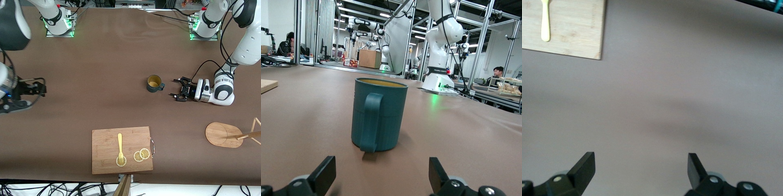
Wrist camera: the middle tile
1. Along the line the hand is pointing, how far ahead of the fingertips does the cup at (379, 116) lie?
Close to 5.9 centimetres.
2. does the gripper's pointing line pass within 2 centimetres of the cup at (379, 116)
No.
